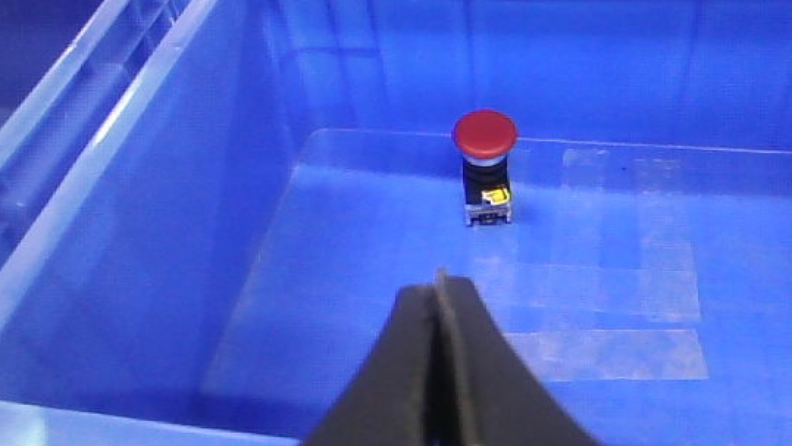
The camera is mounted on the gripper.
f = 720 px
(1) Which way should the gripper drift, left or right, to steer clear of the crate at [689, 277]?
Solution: Left
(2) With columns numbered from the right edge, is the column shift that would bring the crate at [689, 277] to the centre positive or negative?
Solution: Positive
